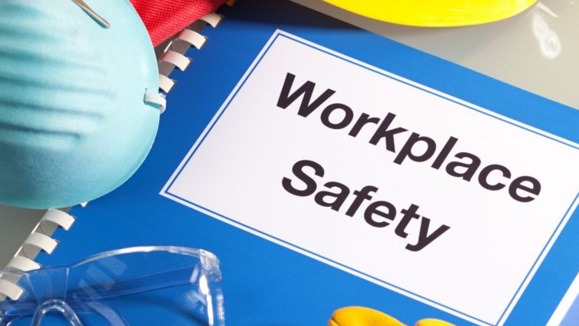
The longest measurement of the white label on binder seen at [385, 179] is around 17.7 centimetres.
Measured along its longest side, the blue border on label seen at [342, 265] is about 17.5 centimetres.
The safety glasses lens seen at [148, 307] is at a depth of 76.5 centimetres.
